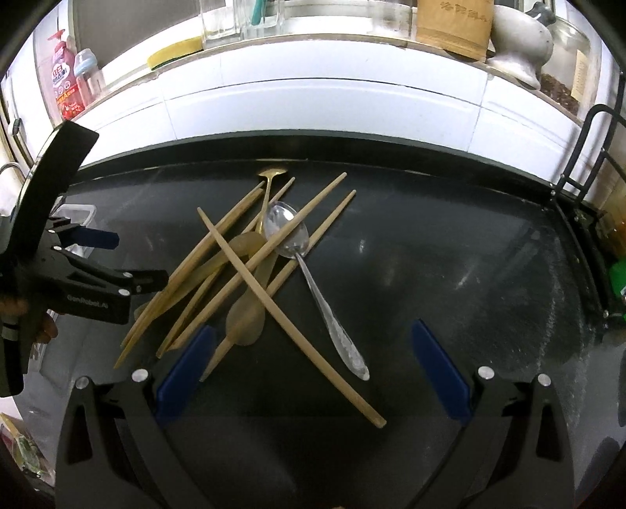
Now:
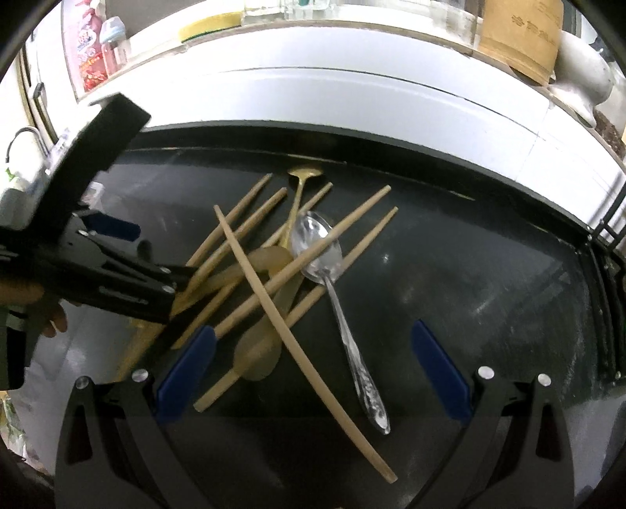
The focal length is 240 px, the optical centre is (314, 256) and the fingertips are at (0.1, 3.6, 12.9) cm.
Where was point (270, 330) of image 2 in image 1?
[254, 300]
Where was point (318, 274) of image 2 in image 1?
[289, 251]
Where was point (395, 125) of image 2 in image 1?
[347, 120]
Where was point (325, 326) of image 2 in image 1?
[300, 294]
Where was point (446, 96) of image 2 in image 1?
[389, 87]
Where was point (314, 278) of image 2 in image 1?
[287, 255]
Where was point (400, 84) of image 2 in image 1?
[347, 83]
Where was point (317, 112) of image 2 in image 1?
[277, 119]
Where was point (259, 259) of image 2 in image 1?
[239, 245]
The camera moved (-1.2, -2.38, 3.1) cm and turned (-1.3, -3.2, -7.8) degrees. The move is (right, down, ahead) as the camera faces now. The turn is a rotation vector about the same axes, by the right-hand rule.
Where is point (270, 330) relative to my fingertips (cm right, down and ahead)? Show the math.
Match in image 1: (254, 300)
Lens distortion: small
Corrected for the turn = (254, 300) rotated by (1.3, 3.2, 7.8) degrees = (263, 286)
Shift in y = 286 - 330 = -44 px
Pixels from centre = 286 - 256 = 30 px
Depth = (focal length × move down - pixels from centre × move ahead) / shift = (240 × (-2.38) - 30 × 3.1) / (-44) = (-571.2 - 93) / (-44) = -664.2 / (-44) = 15.1 cm
Right of the camera ≈ -2.9 cm
Down from the camera ≈ 4.9 cm
Offset = (right, down, depth) - fingertips = (-2.9, 4.9, 15.1) - (0.1, 3.6, 12.9) = (-3.0, 1.3, 2.2) cm
Is that point where the fingertips would close? no
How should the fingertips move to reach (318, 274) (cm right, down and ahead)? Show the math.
Match in image 1: (289, 251)
Lens distortion: small
Corrected for the turn = (289, 251) rotated by (1.3, 3.2, 7.8) degrees = (304, 243)
Shift in y = 243 - 274 = -31 px
Pixels from centre = 243 - 256 = -13 px
Depth = (focal length × move down - pixels from centre × move ahead) / shift = (240 × (-2.38) - (-13) × 3.1) / (-31) = (-571.2 - (-40.3)) / (-31) = -530.9 / (-31) = 17.1 cm
Right of the camera = (x - centre x) × depth / focal length = (318 - 314) × 17.1 / 240 = 0.3 cm
Down from the camera = (y - centre y) × depth / focal length = (274 - 256) × 17.1 / 240 = 1.3 cm
Offset = (right, down, depth) - fingertips = (0.3, 1.3, 17.1) - (0.1, 3.6, 12.9) = (0.2, -2.3, 4.2) cm
Is that point where the fingertips would close? no
